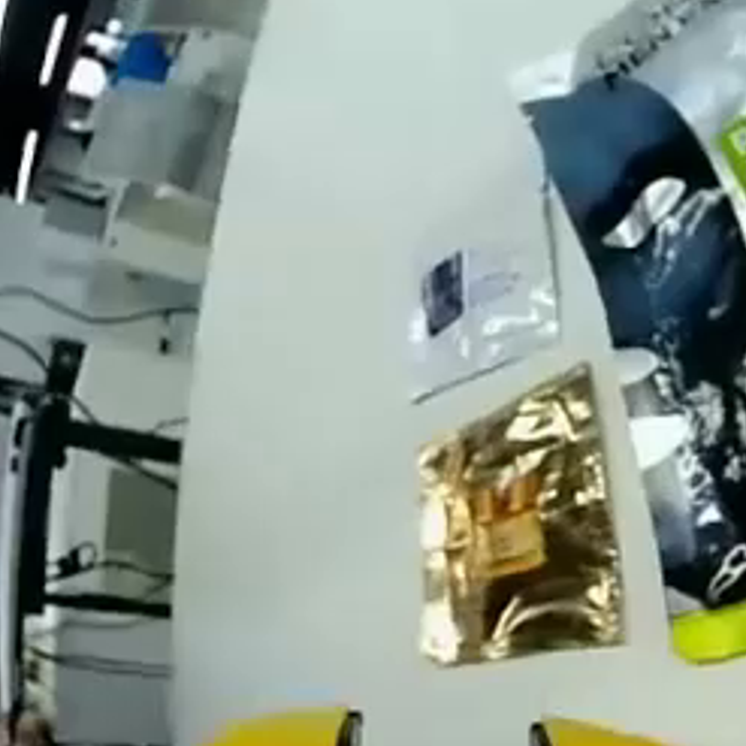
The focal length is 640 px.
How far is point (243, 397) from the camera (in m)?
0.352
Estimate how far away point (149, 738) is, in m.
1.467
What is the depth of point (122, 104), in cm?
214.3
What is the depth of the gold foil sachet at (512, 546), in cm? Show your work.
Physical size ≈ 6.2 cm
Edge pixels: (494, 411), (527, 653)
Size in the image = √((527 − 494)² + (653 − 411)²) = 244 px
Distance = focal length × physical size ÷ size in the image = 640 × 6.2 ÷ 244 = 16.3 cm
